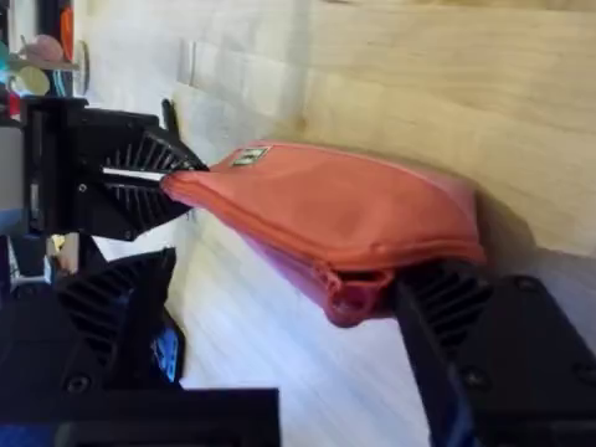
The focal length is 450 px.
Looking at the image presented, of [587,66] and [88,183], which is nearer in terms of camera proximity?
[587,66]

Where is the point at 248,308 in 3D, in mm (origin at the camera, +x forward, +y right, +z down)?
(423, -46, 79)

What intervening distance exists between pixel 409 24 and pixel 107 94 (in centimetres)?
61.6

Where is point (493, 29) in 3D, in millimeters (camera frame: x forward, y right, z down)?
(216, 91, -91)

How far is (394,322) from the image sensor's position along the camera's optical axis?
283mm

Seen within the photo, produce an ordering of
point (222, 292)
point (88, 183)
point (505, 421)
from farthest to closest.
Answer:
1. point (222, 292)
2. point (88, 183)
3. point (505, 421)

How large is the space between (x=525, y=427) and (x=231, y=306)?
1.216ft

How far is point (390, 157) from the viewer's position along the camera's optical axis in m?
0.272

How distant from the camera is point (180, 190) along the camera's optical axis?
11.23 inches

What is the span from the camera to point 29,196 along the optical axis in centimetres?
30.8

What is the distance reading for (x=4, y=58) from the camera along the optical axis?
74.2cm

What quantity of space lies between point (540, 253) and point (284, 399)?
0.253 m

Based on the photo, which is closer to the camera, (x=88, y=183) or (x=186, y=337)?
(x=88, y=183)

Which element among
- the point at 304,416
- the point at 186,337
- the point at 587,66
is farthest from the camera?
the point at 186,337

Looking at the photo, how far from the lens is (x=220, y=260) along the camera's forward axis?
18.08 inches

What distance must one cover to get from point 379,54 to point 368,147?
0.055 metres

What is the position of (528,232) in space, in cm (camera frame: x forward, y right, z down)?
(21.3, 10.5, 0.4)

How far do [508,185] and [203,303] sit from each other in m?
0.368

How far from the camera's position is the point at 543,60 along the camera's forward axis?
0.660 feet

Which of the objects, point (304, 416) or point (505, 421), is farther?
point (304, 416)

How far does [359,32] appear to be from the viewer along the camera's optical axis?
28.3 cm

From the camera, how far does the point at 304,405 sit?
36.5 centimetres

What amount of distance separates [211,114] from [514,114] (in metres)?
0.303
